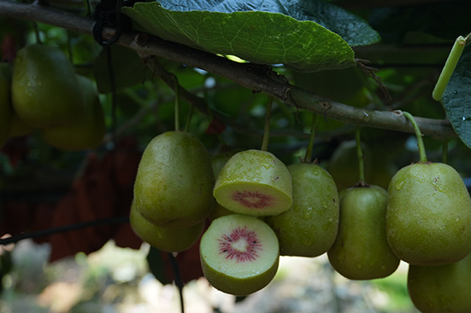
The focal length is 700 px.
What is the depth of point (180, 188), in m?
0.387
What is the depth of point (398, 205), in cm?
38.7
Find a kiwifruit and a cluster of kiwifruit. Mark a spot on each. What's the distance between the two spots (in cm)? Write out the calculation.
Kiwifruit: pixel (430, 215), depth ~ 37.6 cm
Cluster of kiwifruit: pixel (313, 221), depth ~ 38.5 cm
Gap across the image ~ 6.3 cm
Depth gap = 38.5 - 37.6 = 0.9 cm
Straight-line distance = sqrt(gap across the image**2 + depth gap**2) = sqrt(6.3**2 + 0.9**2) = 6.4 cm
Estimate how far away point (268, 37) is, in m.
0.352
